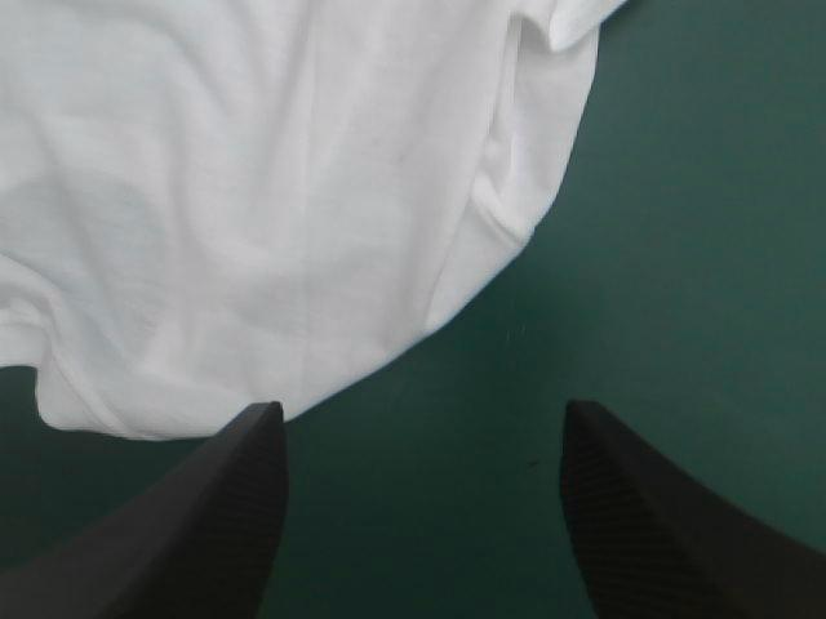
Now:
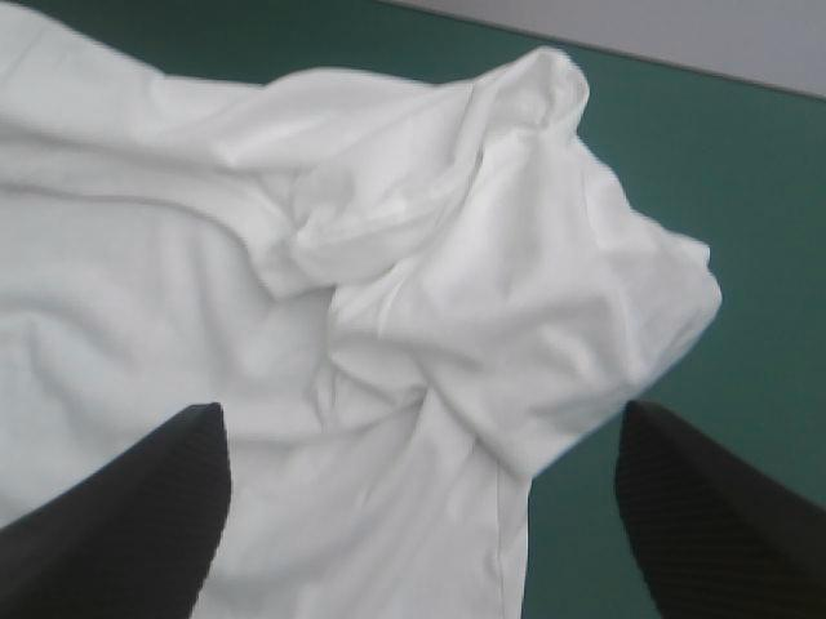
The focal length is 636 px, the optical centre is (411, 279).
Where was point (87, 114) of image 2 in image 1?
out of view
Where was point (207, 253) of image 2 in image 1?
out of view
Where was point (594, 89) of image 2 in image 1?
out of view
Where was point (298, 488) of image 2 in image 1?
out of view
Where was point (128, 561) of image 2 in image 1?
on the gripper
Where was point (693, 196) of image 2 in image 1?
out of view
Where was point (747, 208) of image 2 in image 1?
out of view
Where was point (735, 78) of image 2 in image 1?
out of view
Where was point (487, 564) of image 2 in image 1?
out of view
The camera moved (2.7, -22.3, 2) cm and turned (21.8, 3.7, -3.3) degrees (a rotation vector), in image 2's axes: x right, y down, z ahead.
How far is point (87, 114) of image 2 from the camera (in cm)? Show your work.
Same point in image 1: out of view, so can't triangulate
Estimated depth: about 34.1 cm
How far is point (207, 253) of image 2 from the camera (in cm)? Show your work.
Same point in image 1: out of view, so can't triangulate
Estimated depth: about 32.8 cm
